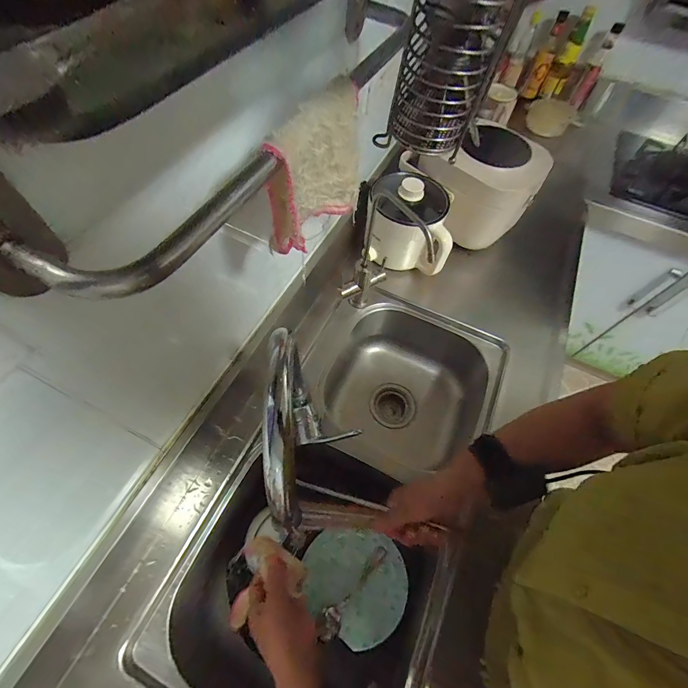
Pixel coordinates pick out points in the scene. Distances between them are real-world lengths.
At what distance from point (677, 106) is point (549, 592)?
1594 millimetres

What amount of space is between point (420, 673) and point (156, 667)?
1.112 feet

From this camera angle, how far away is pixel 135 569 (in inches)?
19.07

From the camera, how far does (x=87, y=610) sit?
1.497 feet

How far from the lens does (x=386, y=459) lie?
599 millimetres

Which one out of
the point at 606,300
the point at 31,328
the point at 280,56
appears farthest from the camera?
the point at 606,300

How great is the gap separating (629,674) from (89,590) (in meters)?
0.593

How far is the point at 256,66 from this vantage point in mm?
335

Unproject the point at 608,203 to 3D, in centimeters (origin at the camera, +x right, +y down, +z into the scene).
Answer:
(73.9, -39.1, 95.0)

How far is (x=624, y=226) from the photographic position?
968 mm

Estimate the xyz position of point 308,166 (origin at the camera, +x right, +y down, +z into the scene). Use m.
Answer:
(-0.031, -0.155, 0.297)

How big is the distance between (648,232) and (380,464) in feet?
3.351

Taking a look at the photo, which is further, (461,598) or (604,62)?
(604,62)

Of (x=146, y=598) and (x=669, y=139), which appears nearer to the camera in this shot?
(x=146, y=598)

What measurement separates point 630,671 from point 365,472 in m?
0.470

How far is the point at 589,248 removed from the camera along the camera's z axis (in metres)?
1.330

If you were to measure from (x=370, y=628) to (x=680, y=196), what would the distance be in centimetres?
137.9

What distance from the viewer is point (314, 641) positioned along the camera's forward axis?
0.391 meters

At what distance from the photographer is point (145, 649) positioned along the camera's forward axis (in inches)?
17.84

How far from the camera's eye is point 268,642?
38.5cm

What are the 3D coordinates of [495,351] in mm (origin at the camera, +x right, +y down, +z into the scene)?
(326, 15, 731)

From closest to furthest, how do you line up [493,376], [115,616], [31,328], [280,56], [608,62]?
[31,328]
[280,56]
[115,616]
[493,376]
[608,62]

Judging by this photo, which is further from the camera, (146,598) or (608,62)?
(608,62)
